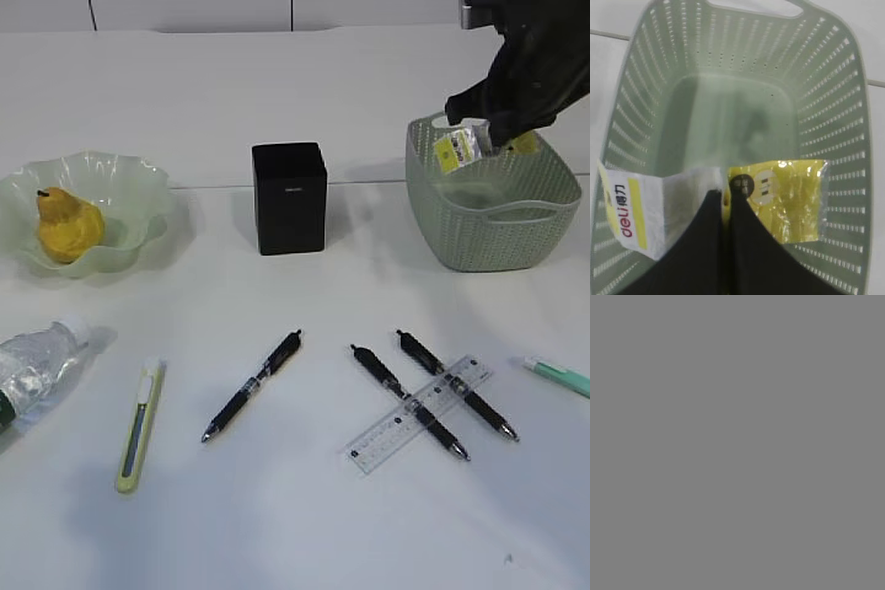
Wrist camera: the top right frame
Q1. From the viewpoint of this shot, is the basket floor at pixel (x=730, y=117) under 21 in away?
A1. Yes.

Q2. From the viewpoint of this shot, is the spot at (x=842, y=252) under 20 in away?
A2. Yes.

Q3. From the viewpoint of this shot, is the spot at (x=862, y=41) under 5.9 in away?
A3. No.

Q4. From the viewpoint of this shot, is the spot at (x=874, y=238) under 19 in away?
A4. Yes.

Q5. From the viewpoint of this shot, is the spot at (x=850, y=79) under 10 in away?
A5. Yes.

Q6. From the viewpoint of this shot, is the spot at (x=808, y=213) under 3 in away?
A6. No.

